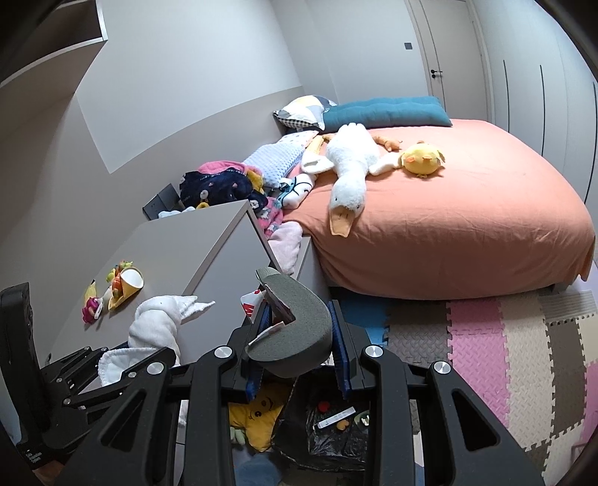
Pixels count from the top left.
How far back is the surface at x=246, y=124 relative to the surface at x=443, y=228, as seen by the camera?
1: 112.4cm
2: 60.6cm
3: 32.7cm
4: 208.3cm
2
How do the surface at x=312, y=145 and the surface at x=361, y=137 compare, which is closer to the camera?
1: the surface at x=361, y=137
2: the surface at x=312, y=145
1
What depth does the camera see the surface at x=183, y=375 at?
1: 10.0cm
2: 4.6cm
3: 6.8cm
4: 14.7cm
3
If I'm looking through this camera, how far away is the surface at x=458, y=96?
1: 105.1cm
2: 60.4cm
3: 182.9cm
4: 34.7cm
3
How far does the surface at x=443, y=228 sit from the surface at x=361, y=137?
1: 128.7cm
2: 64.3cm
2
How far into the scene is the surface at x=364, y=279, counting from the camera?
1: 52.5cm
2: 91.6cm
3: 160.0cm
2
